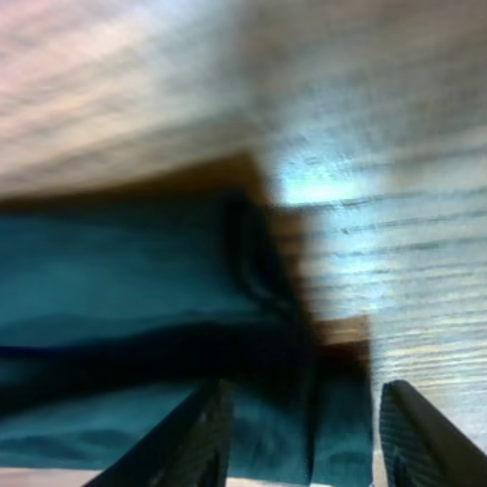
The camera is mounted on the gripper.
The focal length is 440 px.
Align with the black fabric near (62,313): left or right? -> From the hand's current position, the black fabric near (62,313) is to the left.
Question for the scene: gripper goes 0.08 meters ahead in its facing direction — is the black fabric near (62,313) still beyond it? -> no
